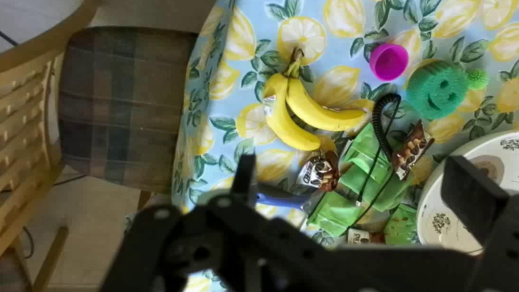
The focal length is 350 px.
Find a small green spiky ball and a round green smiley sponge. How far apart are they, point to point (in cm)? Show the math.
Small green spiky ball: pixel (478, 75), depth ~ 61.5 cm
Round green smiley sponge: pixel (438, 82), depth ~ 57.1 cm
Difference across the image ~ 9.1 cm
Depth difference = 61.5 - 57.1 = 4.4 cm
Straight-line distance = sqrt(difference across the image**2 + depth difference**2) = sqrt(9.1**2 + 4.4**2) = 10.1 cm
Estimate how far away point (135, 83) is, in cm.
80.4
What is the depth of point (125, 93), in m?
0.810
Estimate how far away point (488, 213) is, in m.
0.127
